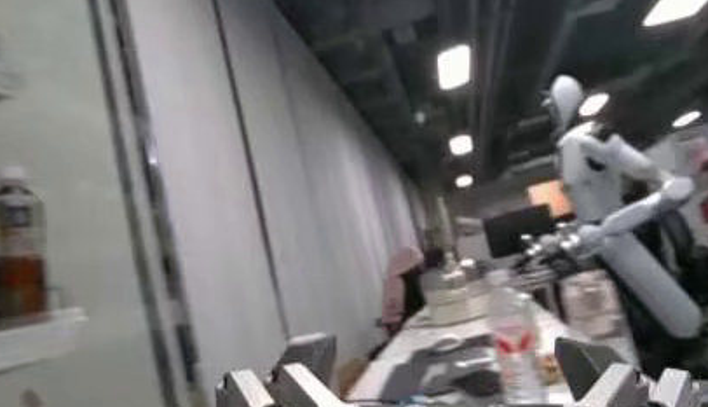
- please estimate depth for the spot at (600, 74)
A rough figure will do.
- ~765 cm.
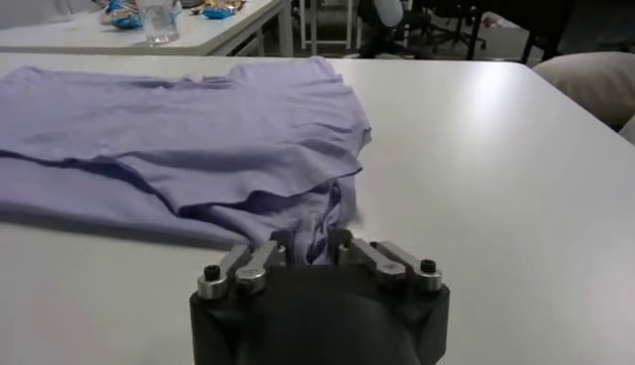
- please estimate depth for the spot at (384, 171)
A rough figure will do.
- ~29 cm.
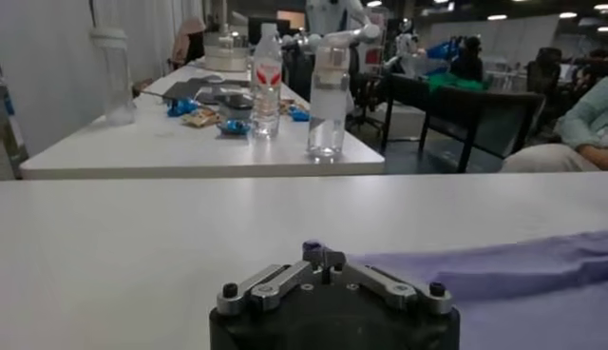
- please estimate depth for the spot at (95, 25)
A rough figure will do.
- ~236 cm.
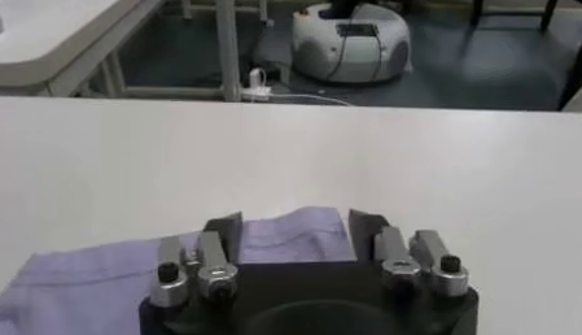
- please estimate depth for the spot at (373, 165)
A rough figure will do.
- ~27 cm.
